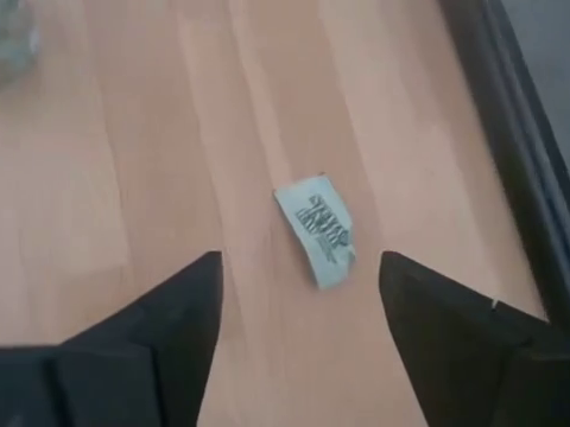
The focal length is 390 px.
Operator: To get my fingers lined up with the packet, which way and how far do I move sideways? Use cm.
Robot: Right by 2.2cm
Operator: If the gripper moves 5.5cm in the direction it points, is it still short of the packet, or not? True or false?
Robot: True
